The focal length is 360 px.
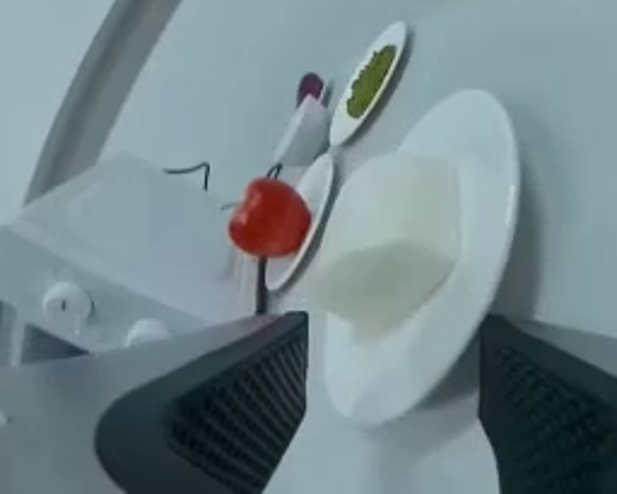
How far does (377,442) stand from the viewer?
17.8cm

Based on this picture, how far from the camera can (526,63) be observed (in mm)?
149

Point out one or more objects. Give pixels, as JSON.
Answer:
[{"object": "plate", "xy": [485, 193]}]

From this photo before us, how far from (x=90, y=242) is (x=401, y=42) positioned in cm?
35.0

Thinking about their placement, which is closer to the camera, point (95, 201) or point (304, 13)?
point (95, 201)

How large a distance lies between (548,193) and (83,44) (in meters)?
1.42

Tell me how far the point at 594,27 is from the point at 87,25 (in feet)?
4.66

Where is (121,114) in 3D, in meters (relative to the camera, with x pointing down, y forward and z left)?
(-0.458, 1.289, 0.723)

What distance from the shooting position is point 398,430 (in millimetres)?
167

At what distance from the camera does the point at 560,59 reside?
12.7 centimetres

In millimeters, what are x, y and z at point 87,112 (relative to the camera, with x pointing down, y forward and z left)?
(-456, 1268, 857)

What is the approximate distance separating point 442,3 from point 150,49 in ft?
3.97

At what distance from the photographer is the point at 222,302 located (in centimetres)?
37.6

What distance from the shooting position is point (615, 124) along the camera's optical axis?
0.318 feet

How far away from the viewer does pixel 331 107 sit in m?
0.52

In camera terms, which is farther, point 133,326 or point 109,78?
point 109,78

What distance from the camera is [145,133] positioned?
4.352 ft

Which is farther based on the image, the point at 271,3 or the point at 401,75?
the point at 271,3
